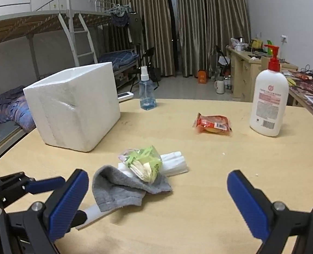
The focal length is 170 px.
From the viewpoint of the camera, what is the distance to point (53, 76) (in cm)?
38.2

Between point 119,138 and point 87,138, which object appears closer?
point 87,138

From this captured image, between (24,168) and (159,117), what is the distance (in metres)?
0.378

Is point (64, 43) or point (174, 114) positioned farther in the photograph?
point (64, 43)

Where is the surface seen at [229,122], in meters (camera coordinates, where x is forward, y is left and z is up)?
(0.387, -0.182, 0.010)

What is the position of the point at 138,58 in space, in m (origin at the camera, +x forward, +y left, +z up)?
(3.520, 0.409, 1.534)

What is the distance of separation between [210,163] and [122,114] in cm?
30.5

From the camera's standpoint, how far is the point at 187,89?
286.6 cm

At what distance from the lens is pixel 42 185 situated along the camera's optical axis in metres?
0.168

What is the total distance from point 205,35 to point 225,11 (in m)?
0.730

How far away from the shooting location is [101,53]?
359.8cm

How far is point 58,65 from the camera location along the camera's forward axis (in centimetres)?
243.9

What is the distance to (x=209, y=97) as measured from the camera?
2462mm

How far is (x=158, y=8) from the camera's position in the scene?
290.6 cm

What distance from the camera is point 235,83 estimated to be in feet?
7.218

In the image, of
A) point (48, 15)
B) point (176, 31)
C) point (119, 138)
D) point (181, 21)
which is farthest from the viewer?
point (176, 31)

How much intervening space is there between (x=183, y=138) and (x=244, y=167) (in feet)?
0.472
